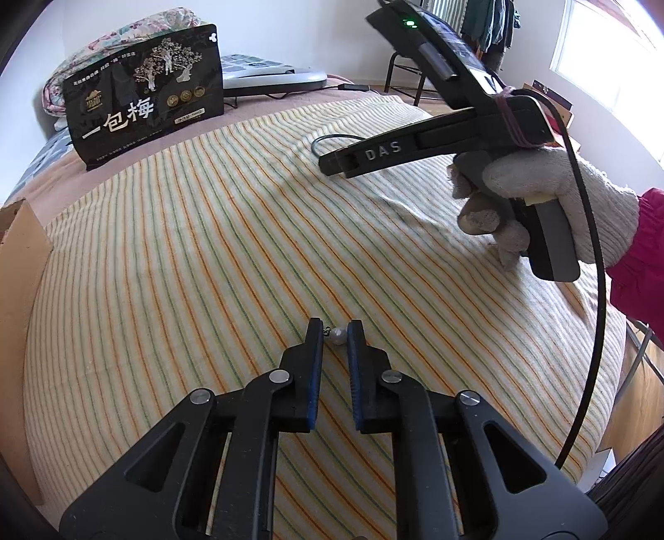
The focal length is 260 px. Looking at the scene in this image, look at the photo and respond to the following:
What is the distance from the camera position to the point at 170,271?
139 mm

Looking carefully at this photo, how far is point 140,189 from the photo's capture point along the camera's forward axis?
186 mm

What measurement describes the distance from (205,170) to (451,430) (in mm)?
255

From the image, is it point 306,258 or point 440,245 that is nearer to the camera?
point 306,258

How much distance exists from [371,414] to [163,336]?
4.52 inches

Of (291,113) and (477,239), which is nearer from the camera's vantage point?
(477,239)

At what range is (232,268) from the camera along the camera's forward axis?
146 millimetres

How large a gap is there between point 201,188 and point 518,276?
10.76 inches

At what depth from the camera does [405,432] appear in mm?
53

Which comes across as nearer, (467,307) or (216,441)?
(216,441)

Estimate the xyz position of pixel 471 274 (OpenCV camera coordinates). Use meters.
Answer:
(0.100, 0.009, 0.165)

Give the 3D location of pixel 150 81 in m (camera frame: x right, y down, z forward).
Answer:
(-0.242, -0.240, 0.208)

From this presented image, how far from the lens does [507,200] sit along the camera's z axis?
139 mm

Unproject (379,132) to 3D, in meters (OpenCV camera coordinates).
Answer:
(0.058, -0.161, 0.287)

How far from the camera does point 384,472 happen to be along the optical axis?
8.7 centimetres

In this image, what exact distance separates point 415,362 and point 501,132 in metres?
0.13

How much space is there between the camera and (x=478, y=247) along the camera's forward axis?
0.18m

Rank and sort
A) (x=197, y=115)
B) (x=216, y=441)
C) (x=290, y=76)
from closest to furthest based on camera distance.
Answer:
(x=216, y=441) → (x=197, y=115) → (x=290, y=76)

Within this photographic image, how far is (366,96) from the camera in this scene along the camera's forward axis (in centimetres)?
40.5

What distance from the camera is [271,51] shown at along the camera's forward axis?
118.6 centimetres

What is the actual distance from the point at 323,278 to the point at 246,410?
97mm

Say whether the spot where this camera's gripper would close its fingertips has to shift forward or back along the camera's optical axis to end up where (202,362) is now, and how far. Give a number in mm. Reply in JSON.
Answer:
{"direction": "back", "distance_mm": 21}

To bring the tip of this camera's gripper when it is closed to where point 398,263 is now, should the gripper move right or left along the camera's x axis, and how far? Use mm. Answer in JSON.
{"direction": "right", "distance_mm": 43}

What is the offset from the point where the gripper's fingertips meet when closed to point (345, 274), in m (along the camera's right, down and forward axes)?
(0.008, -0.027, 0.023)

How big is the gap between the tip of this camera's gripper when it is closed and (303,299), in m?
0.02

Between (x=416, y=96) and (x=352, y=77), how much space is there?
0.56 metres

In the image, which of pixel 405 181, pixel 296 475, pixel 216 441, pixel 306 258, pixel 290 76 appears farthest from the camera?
pixel 290 76
